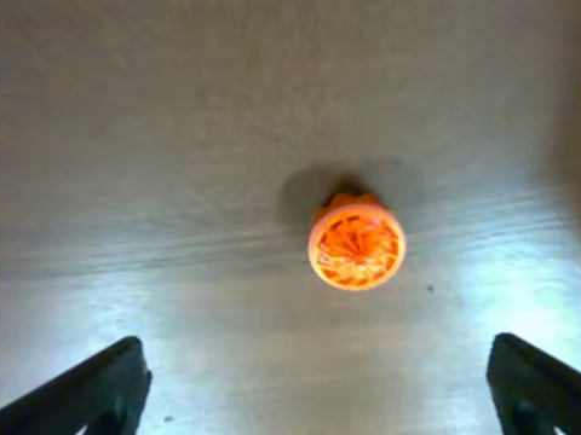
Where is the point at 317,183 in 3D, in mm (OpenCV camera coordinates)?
(16, -19, 218)

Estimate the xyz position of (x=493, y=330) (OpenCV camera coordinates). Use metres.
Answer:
(0.141, 0.079, 0.261)

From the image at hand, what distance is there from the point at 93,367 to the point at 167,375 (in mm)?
230

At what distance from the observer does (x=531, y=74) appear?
0.187 m

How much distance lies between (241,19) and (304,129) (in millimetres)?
59

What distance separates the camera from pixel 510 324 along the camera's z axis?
258 mm

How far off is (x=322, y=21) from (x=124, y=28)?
3.62 inches

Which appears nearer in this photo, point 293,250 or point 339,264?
point 339,264

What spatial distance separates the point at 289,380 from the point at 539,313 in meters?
0.181

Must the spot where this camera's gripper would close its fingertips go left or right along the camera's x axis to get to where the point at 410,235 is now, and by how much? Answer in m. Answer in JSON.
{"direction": "right", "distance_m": 0.065}

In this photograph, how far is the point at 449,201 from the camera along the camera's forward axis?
0.219m

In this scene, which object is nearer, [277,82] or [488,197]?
[277,82]

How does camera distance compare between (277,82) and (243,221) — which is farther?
(243,221)

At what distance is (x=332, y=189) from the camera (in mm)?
219

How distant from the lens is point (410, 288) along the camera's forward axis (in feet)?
0.810

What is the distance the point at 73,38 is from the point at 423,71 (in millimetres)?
167

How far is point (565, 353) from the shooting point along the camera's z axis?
269mm

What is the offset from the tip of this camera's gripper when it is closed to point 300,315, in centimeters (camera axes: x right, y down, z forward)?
(0.0, 3.1, 16.5)

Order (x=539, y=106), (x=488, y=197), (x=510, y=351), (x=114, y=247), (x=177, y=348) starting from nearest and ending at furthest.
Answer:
(x=510, y=351), (x=539, y=106), (x=488, y=197), (x=114, y=247), (x=177, y=348)

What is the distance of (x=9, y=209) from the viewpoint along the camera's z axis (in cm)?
23.2

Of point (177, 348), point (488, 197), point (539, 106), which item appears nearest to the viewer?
point (539, 106)

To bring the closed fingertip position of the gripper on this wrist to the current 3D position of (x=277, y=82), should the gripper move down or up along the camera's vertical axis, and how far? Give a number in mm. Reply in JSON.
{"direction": "up", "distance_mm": 101}

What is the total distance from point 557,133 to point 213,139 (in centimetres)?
18.4

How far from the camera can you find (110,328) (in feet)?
0.881

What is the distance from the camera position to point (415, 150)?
0.207 meters

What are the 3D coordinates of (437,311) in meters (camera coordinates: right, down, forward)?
(0.098, 0.063, 0.255)

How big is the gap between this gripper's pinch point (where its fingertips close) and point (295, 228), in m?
0.139
